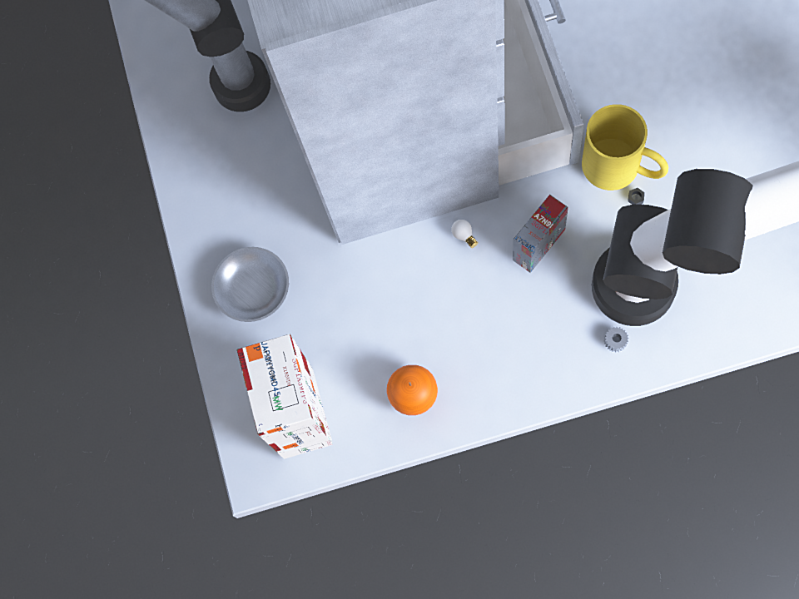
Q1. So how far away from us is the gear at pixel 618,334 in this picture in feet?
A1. 5.0 ft

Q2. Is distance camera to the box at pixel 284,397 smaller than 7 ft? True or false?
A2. true

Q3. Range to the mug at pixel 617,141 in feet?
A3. 5.2 ft

